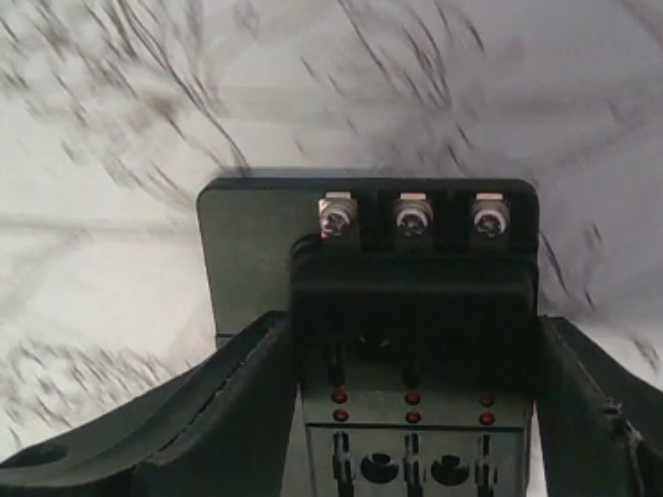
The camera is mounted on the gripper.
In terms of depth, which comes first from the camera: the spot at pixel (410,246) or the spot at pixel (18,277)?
spot at pixel (410,246)
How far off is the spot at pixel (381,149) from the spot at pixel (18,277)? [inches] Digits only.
3.6
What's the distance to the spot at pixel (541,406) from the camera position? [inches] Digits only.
5.3
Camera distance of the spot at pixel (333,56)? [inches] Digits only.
5.5
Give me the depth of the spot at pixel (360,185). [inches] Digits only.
5.6
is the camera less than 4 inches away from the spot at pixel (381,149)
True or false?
False
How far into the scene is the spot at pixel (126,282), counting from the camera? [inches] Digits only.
6.6
